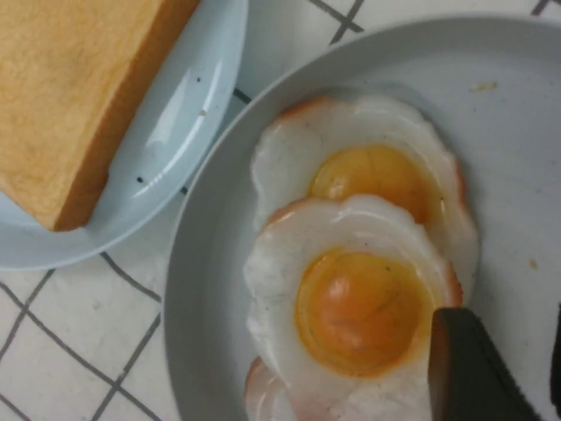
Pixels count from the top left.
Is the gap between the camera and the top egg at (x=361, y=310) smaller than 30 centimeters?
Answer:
yes
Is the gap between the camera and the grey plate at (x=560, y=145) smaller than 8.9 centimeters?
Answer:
no
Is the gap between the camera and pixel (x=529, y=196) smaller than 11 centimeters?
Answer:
no
